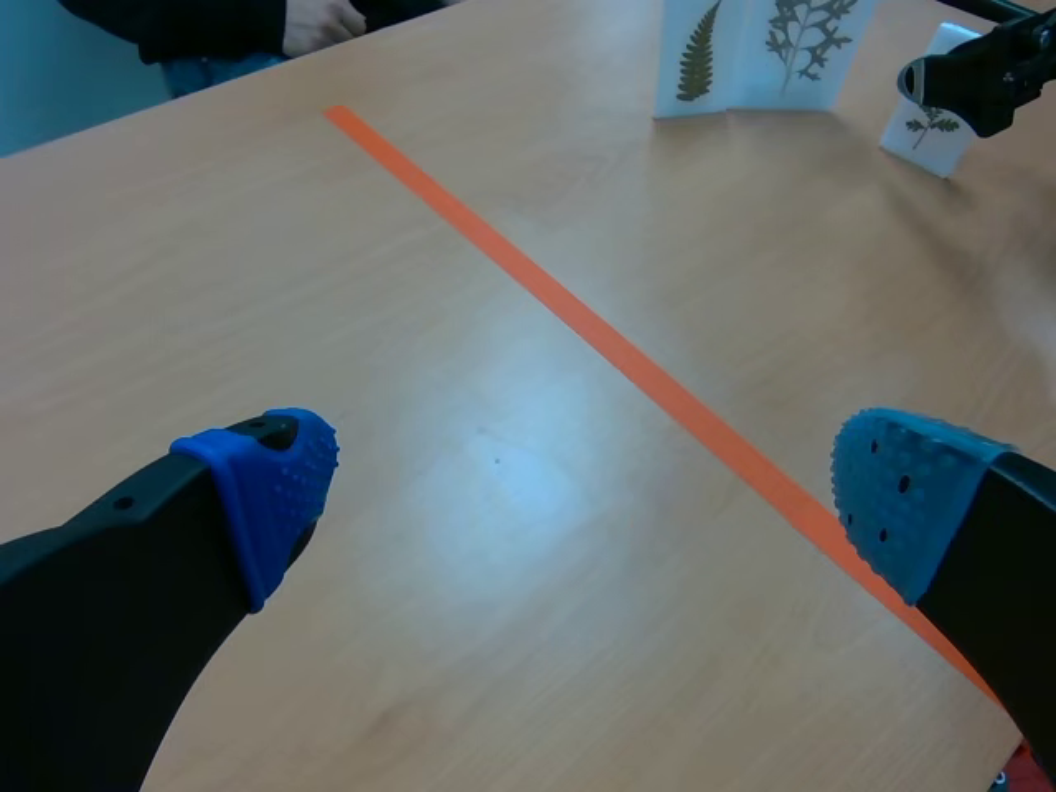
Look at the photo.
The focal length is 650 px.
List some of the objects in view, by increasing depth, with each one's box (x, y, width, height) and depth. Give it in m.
- orange tape strip: [325, 106, 672, 595]; 0.333 m
- white folded leaf card: [881, 23, 99, 155]; 0.482 m
- white folded leaf card: [655, 0, 223, 117]; 0.511 m

